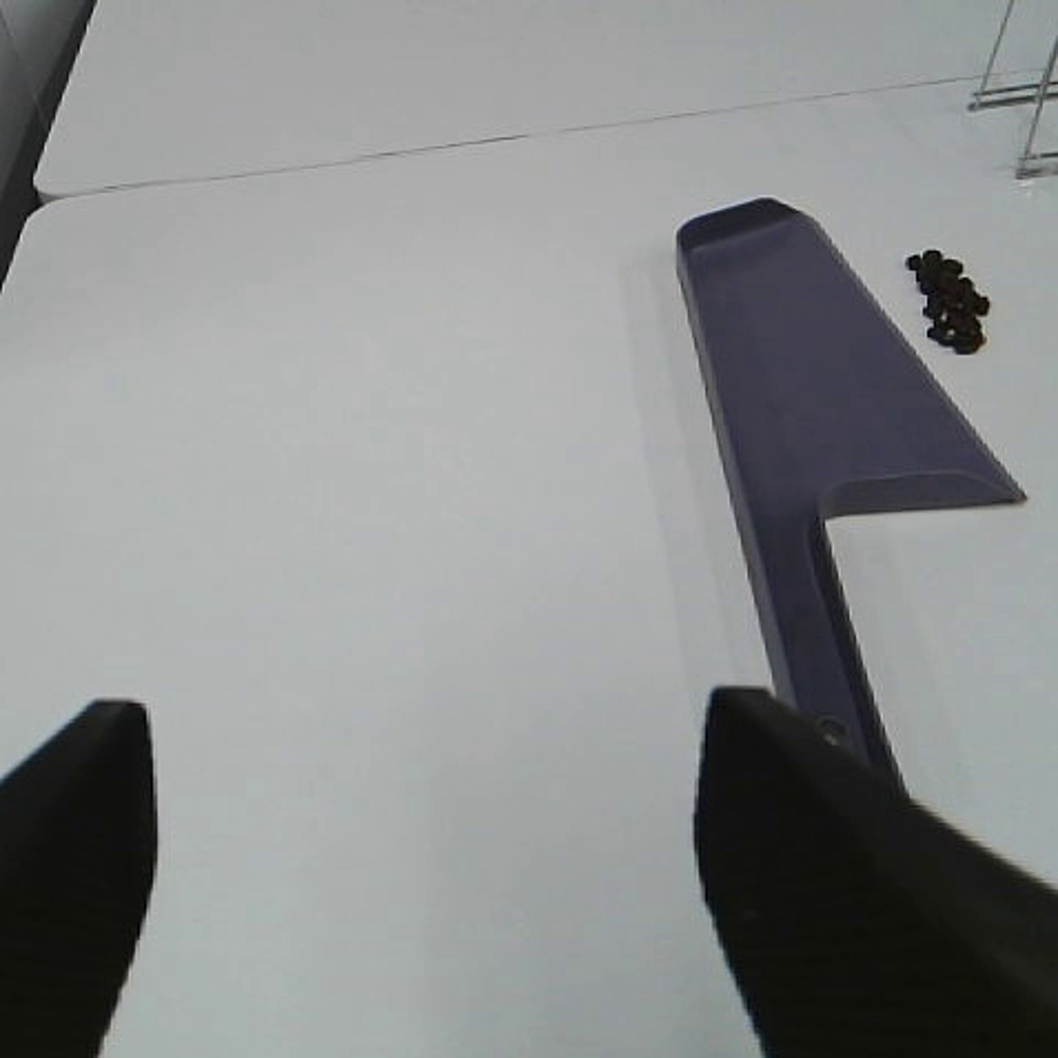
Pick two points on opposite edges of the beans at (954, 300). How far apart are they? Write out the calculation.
Actual span ≈ 3.0 cm
Opposite edges: (922, 311), (979, 293)
Span in the image = √((979 − 922)² + (311 − 293)²) = 60 px
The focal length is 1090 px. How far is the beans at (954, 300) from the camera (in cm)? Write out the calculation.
Depth = focal length × actual span / span in the image = 1090 × 3.0 / 60 = 54.5 cm
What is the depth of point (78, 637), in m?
0.466
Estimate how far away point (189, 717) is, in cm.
43.1
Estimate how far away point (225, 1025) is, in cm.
35.0
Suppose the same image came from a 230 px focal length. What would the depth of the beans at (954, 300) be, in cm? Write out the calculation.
Depth = focal length × actual span / span in the image = 230 × 3.0 / 60 = 11.5 cm
